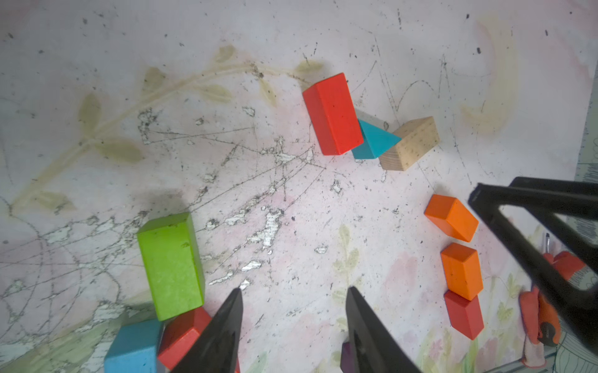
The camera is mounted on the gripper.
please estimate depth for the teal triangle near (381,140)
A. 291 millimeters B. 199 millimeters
B
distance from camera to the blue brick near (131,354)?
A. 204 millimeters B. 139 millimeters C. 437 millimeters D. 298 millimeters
B
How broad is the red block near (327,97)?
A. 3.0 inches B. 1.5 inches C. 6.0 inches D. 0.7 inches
B
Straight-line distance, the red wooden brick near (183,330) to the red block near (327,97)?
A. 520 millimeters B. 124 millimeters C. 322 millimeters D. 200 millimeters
D
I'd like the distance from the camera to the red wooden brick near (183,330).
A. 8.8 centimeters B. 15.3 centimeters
B
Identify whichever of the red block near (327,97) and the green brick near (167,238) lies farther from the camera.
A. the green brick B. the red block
B
